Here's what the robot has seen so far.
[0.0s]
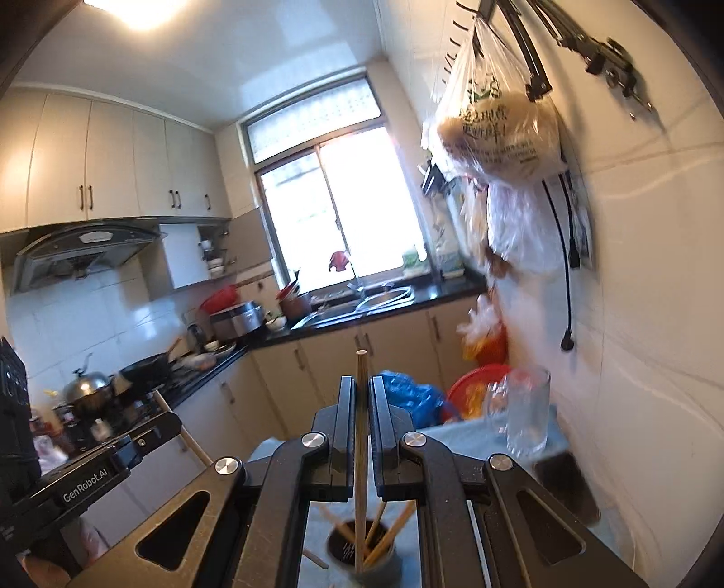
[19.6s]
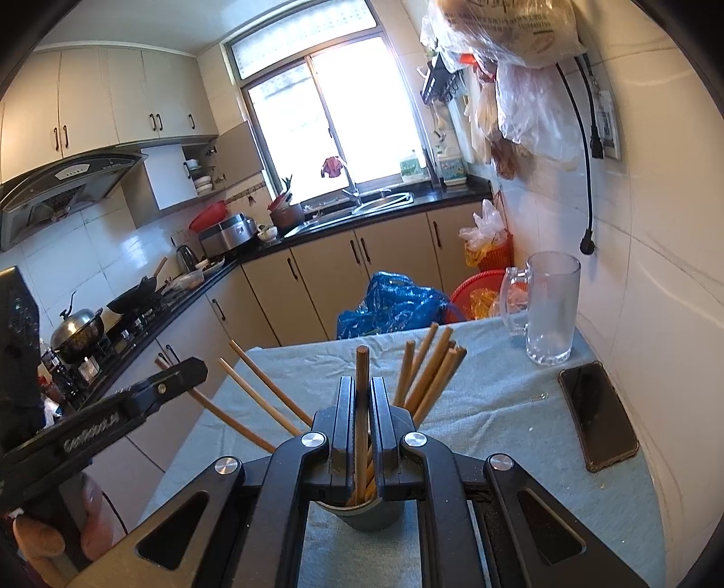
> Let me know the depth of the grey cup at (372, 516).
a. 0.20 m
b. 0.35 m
a
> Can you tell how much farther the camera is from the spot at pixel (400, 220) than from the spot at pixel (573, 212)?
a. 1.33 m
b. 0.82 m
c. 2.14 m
b
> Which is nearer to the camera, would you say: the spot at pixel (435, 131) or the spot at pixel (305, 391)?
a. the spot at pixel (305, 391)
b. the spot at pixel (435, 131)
a
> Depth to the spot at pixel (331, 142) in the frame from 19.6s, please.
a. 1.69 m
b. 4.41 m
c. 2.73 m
a
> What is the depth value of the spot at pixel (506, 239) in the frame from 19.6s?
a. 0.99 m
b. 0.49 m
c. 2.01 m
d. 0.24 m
a
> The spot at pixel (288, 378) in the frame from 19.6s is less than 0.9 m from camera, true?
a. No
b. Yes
b
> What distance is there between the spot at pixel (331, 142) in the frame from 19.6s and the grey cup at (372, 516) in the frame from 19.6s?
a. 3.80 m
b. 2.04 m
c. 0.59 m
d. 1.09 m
b
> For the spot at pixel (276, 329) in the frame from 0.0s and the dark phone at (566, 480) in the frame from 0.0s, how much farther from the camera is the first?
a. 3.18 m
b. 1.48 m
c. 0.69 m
b
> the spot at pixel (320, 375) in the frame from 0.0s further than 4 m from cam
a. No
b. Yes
a
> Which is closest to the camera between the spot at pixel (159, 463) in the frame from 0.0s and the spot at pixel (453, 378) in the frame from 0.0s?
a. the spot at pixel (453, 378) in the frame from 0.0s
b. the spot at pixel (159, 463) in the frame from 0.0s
b
